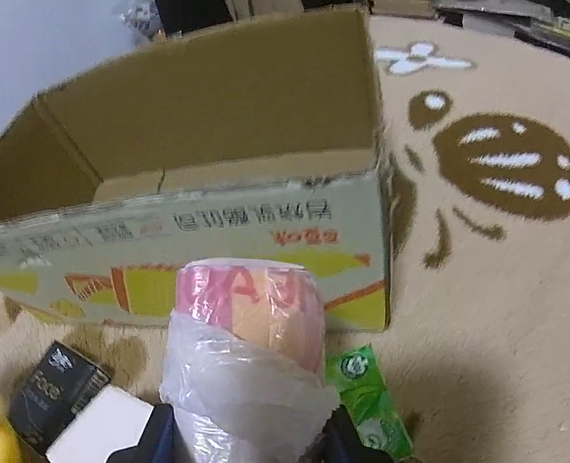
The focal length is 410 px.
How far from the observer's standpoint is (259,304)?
113 millimetres

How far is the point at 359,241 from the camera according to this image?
14.6cm

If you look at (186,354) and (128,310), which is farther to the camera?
(128,310)

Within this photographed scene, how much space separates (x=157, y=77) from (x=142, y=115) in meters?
0.04

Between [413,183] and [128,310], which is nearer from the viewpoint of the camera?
[128,310]

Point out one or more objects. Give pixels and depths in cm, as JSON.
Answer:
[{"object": "green tissue pack", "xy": [368, 395], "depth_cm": 15.8}, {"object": "patterned beige rug", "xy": [551, 335], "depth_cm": 18.0}]

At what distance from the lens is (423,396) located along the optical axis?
0.18 meters

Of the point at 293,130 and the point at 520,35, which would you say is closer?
the point at 293,130

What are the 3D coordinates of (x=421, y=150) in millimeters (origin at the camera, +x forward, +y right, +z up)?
(286, 100, 62)

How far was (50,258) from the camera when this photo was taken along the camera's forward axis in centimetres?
17.8

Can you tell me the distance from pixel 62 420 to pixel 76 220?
0.12 meters

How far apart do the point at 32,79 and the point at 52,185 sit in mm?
935

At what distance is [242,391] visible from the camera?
96mm

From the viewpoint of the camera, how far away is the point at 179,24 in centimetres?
103.0

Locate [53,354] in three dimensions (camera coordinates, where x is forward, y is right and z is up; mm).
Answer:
(217, -143, -71)

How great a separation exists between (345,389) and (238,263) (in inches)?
3.15

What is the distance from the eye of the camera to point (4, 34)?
2.728ft

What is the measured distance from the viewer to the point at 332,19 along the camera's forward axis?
215 millimetres
